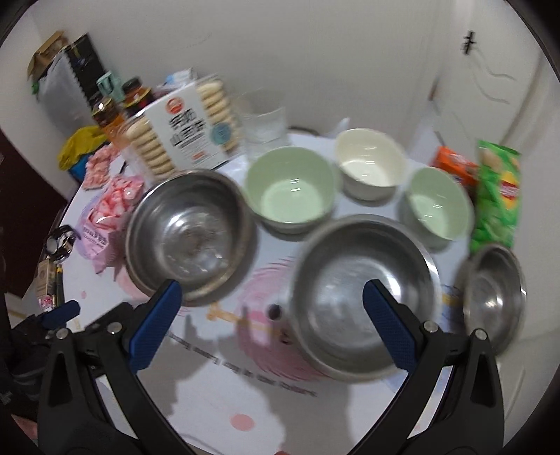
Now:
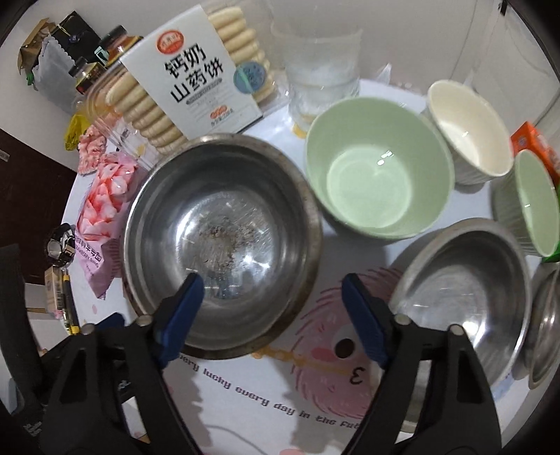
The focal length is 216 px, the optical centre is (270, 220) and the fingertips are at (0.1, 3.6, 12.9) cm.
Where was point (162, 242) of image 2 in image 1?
[153, 238]
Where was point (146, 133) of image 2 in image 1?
[150, 163]
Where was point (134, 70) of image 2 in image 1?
[151, 121]
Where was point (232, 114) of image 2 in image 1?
[208, 157]
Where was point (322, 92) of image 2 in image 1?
[262, 145]
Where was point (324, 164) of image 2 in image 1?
[260, 191]
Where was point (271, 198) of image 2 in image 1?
[226, 210]
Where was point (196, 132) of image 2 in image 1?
[183, 166]
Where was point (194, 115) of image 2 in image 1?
[183, 155]
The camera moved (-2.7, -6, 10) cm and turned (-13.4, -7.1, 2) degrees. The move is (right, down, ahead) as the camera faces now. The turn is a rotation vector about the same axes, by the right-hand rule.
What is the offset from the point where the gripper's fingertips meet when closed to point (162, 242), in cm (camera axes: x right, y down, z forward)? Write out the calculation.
In image 1: (153, 238)
Lens distortion: large, but it mostly cancels out here
With the camera's turn undone = (153, 238) rotated by (13.4, 7.1, -2) degrees = (185, 191)
Parallax in y = 191 - 242 = -51 px
Pixels from centre = 191 - 220 = -29 px
Depth = (focal length * move down - pixels from centre * move ahead) / parallax = (216 * (-6) - (-29) * 10) / (-51) = (-1296 - (-290)) / (-51) = -1006 / (-51) = 19.7 cm
Right of the camera: about -10.9 cm
Down from the camera: about 2.3 cm
From the fingertips = (right, down, depth) - fingertips = (-10.9, 2.3, 19.7) - (0.1, 3.6, 12.9) = (-11.0, -1.3, 6.8) cm
Between the fingers? no
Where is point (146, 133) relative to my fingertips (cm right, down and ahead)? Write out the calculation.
In image 1: (150, 163)
Lens distortion: too large to triangulate
Depth: about 18.6 cm
Right of the camera: about -13.1 cm
Down from the camera: about -9.1 cm
From the fingertips = (right, down, depth) - fingertips = (-13.1, -9.1, 18.6) - (0.1, 3.6, 12.9) = (-13.2, -12.7, 5.7) cm
Between the fingers? no
